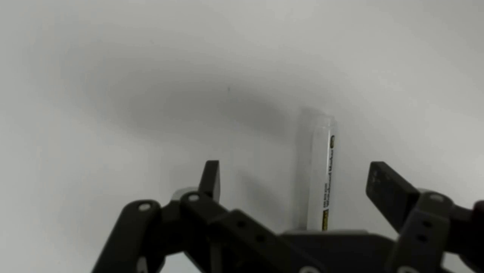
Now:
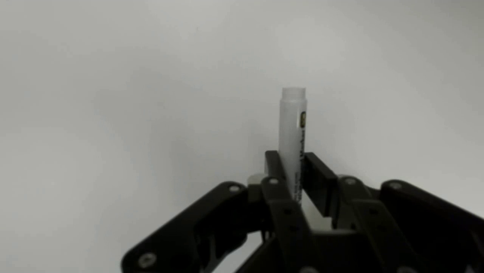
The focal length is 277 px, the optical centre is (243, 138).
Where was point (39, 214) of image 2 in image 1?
out of view
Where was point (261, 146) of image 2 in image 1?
hidden
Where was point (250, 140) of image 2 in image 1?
hidden
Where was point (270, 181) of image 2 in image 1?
on the gripper
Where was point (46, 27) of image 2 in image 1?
out of view
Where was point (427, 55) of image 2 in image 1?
out of view
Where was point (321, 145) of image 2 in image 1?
hidden
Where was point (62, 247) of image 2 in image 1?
out of view
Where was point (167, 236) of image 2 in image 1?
on the gripper
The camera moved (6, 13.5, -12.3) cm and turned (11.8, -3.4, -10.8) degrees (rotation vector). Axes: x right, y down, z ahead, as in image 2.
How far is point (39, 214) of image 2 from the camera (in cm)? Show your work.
Match in image 1: out of view, so can't triangulate
Depth by eye ≈ 35.4 cm
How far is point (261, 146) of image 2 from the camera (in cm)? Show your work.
Match in image 1: hidden, so can't triangulate
Depth by eye ≈ 32.2 cm
